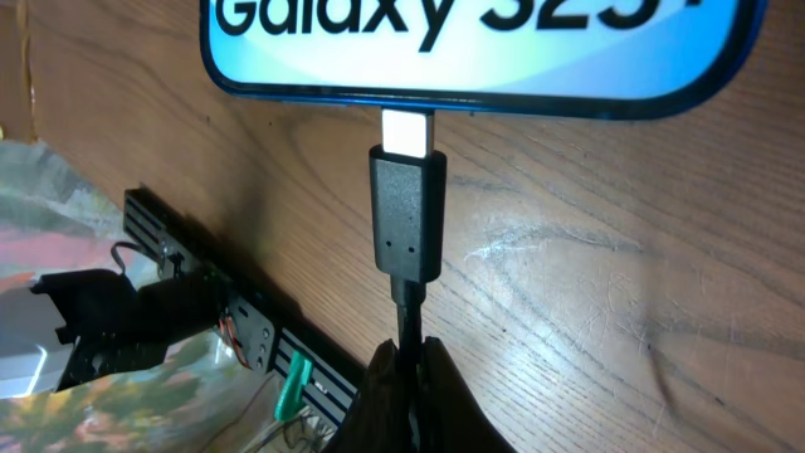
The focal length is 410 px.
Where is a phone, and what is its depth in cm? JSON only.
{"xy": [594, 58], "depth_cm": 5.2}
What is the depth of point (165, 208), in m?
0.49
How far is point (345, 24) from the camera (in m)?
0.07
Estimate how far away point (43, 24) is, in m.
0.59
